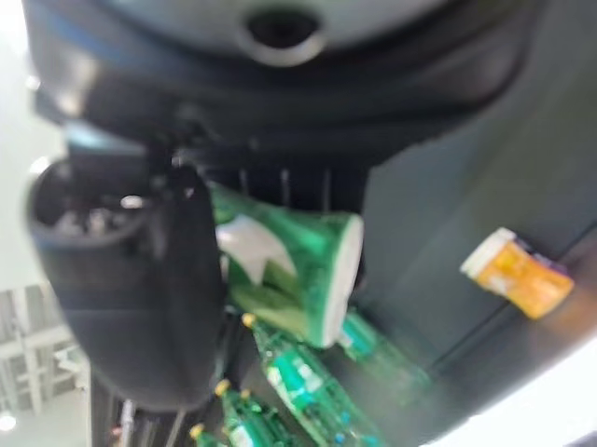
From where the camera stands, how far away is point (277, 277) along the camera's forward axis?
0.09m

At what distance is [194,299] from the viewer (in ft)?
0.23

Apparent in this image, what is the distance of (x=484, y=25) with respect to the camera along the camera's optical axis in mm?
44

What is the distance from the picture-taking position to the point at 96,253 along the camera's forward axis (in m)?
0.05

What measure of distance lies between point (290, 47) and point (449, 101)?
0.105ft

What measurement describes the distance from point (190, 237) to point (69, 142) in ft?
0.09

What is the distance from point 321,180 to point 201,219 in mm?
42

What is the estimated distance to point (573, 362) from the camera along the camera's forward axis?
0.14m

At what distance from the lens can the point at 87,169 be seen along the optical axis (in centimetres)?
5.5

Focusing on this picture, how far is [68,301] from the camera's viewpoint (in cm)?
5.8

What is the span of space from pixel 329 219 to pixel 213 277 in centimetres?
3.8

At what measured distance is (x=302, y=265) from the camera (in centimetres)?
8.4

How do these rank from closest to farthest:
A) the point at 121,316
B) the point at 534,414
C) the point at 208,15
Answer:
the point at 208,15, the point at 121,316, the point at 534,414

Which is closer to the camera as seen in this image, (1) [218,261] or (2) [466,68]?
(2) [466,68]

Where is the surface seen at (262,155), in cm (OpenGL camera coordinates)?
(-0.8, 1.9, -6.9)

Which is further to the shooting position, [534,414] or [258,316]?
[534,414]

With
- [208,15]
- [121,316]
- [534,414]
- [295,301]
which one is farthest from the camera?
[534,414]

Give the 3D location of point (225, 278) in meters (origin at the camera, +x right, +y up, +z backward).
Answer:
(-0.022, -0.014, -0.086)

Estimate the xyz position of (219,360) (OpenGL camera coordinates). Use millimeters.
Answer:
(-24, -40, -88)

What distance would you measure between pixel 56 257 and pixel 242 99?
0.149 feet

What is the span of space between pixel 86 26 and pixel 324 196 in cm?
7.0

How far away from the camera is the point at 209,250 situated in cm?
7.3

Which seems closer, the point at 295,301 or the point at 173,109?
the point at 173,109
